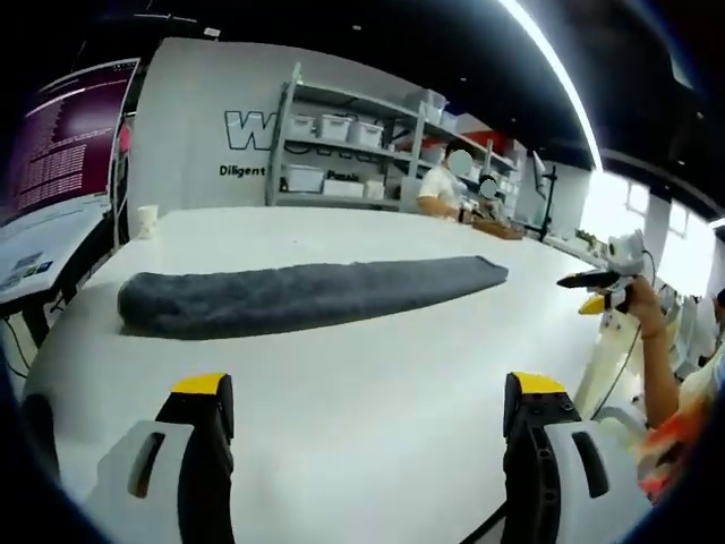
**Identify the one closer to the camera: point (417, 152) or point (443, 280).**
point (443, 280)

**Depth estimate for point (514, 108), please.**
roughly 9.1ft

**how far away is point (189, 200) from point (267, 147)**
roughly 3.4ft

